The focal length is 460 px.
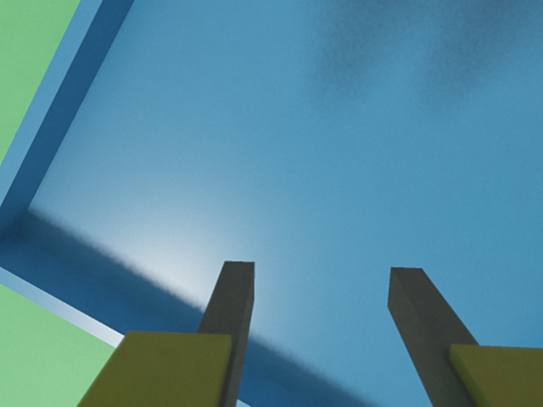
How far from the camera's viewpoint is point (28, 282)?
19.6 cm

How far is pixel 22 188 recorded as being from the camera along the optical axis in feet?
0.654

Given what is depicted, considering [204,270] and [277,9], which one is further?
[204,270]

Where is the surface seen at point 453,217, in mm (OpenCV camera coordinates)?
(85, 7, 214)

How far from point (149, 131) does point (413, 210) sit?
0.126 m

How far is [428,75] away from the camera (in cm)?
20.0

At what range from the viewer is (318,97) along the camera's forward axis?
20.3cm

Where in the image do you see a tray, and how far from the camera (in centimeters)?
(286, 179), 21.2 centimeters

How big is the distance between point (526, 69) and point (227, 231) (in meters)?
0.150

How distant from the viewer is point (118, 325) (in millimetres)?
205

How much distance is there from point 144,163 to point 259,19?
8.1cm

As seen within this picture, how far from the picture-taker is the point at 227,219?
217 millimetres

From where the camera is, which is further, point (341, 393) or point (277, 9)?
point (341, 393)

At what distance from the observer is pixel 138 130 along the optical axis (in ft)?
0.684

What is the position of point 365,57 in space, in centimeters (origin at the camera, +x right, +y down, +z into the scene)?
(4.0, -6.3, 19.9)

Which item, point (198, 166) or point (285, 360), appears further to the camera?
point (285, 360)

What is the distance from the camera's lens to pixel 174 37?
0.199 meters

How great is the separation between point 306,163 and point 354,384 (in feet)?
0.382
